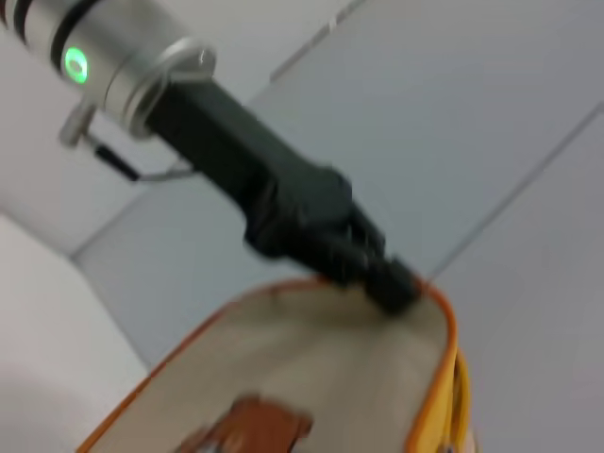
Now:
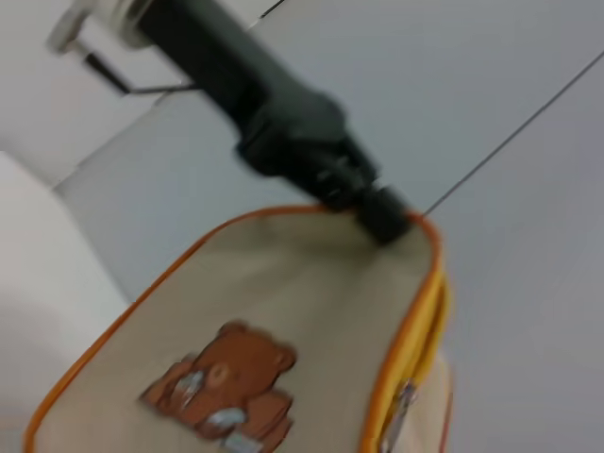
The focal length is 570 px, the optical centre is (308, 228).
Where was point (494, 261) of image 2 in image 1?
[513, 311]
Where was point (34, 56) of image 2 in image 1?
[48, 132]
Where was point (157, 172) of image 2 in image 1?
[170, 236]
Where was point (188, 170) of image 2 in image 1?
[201, 232]
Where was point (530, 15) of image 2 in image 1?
[529, 63]
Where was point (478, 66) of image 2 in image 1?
[482, 115]
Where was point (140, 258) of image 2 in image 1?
[156, 323]
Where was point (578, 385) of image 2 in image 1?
out of view
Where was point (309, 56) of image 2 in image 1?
[314, 114]
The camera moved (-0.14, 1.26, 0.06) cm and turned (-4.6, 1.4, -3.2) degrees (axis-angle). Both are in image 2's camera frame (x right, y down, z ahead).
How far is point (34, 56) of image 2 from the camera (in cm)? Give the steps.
Match in image 1: (48, 132)
Lens distortion: small
Without the rotation = (48, 132) rotated by (4.6, -1.4, 3.2) degrees = (33, 67)
Shift in y = 67 − 56 = 11 px
Pixels from centre = 67 − 228 = -161 px
Depth = (focal length × move down − pixels from centre × move ahead) ÷ shift = (570 × 1.26 − (-161) × 0.06) ÷ 11 = (718.2 − (-9.66)) ÷ 11 = 727.86 ÷ 11 = 66.2 cm
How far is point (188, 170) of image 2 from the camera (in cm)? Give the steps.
Match in image 1: (201, 232)
Lens distortion: small
Without the rotation = (201, 232) rotated by (4.6, -1.4, 3.2) degrees = (187, 180)
Shift in y = 180 − 170 = 10 px
Pixels from centre = 180 − 228 = -48 px
Depth = (focal length × move down − pixels from centre × move ahead) ÷ shift = (570 × 1.26 − (-48) × 0.06) ÷ 10 = (718.2 − (-2.88)) ÷ 10 = 721.08 ÷ 10 = 72.1 cm
